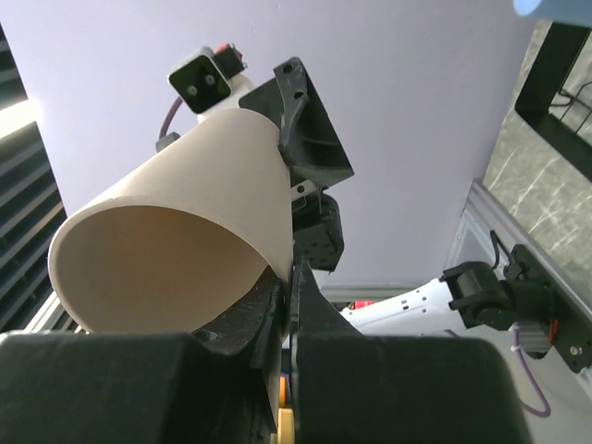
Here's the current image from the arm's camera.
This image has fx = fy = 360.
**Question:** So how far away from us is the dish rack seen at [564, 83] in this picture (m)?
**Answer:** around 0.474 metres

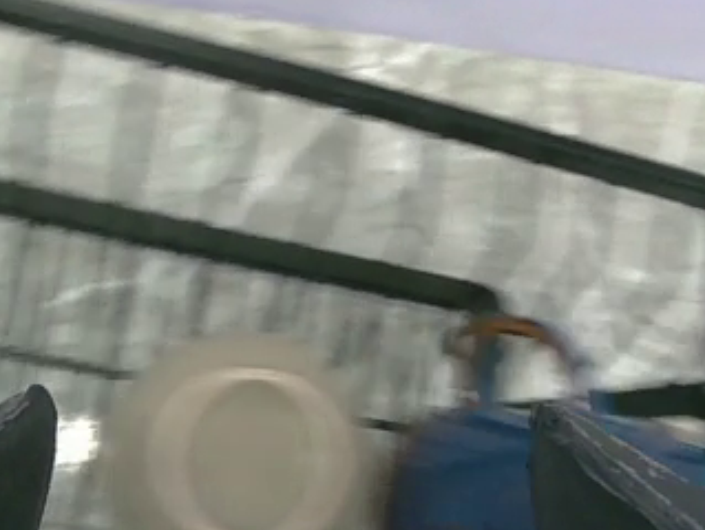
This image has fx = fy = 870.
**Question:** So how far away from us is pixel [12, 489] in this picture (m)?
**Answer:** around 0.127 metres

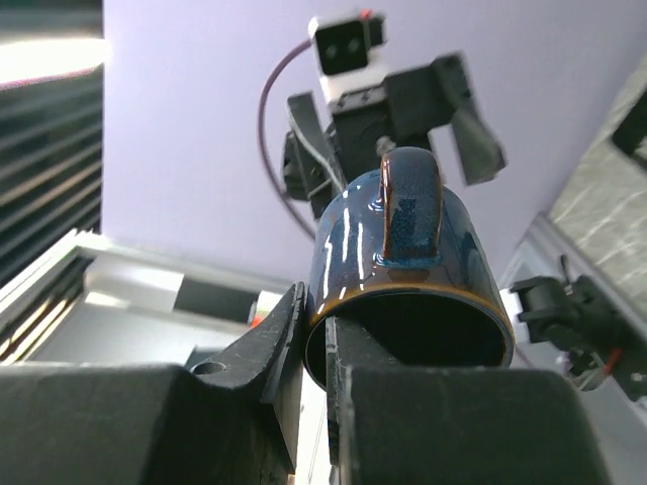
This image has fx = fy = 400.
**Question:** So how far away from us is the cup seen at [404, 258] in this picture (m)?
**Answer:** around 0.110 metres

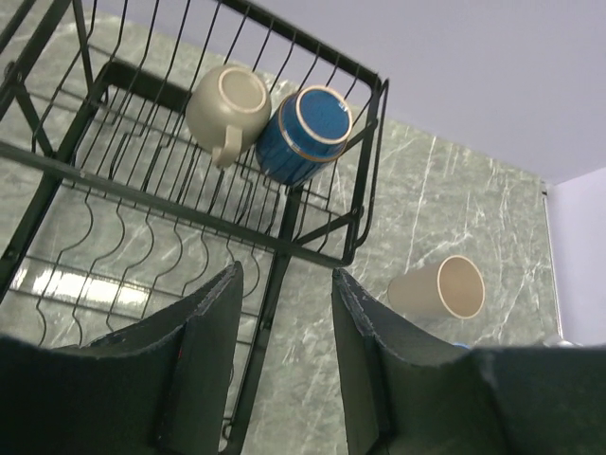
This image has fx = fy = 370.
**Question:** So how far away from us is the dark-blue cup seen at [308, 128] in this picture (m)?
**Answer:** around 0.280 metres

